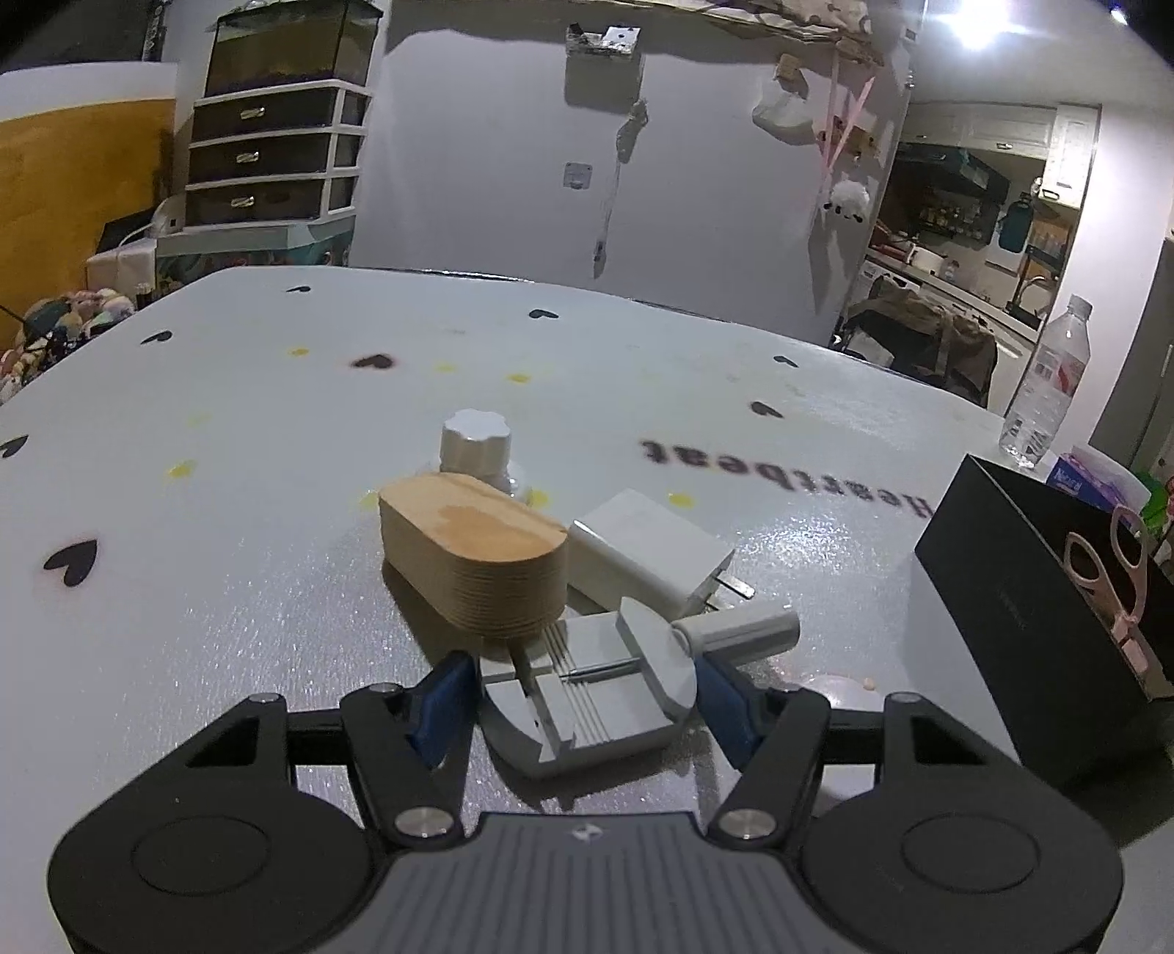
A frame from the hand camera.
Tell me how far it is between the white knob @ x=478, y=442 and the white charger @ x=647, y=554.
Looks like 8.0cm.
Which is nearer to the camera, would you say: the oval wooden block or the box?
The oval wooden block sits closer.
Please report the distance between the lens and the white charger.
That's 18.6cm.
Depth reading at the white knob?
Somewhere near 21.0cm.
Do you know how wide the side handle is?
1.8cm or so.
